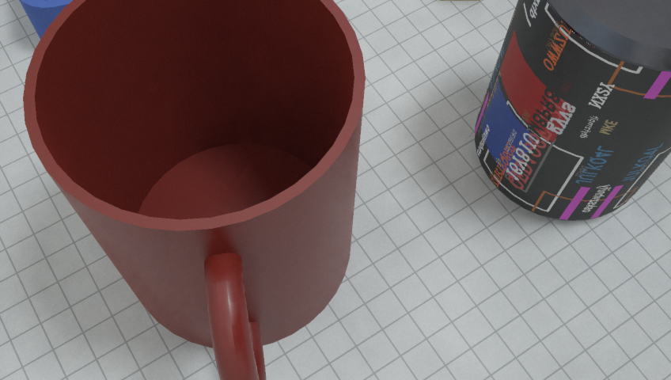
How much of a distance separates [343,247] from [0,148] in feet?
0.535

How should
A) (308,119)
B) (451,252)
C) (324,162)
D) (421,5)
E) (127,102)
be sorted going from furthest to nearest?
(421,5) > (451,252) > (308,119) > (127,102) > (324,162)

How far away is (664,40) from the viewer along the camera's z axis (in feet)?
0.665

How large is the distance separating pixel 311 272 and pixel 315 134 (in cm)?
6.5

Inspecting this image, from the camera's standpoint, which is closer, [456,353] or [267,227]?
[267,227]

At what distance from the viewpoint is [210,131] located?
0.295 metres

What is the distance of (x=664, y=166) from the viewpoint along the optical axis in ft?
1.020

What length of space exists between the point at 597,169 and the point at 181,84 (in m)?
0.153

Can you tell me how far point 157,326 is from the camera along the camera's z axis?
27.5 cm

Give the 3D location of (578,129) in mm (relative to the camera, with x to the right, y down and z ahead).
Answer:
(81, -20, 239)

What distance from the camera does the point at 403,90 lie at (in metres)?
0.327

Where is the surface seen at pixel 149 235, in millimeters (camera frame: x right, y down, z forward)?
(-46, 11, 177)

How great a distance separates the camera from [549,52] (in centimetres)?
22.4

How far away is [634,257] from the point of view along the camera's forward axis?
29.1 cm

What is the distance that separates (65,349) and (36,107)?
0.118 metres

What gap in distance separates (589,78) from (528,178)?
67mm

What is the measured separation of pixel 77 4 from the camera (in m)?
0.204

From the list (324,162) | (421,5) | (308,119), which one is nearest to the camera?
(324,162)

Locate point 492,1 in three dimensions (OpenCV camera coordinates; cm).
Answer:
(7.7, -9.2, 35.2)

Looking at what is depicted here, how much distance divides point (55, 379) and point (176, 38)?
13.3 centimetres

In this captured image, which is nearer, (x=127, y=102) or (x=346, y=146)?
(x=346, y=146)

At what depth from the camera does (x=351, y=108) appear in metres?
0.189
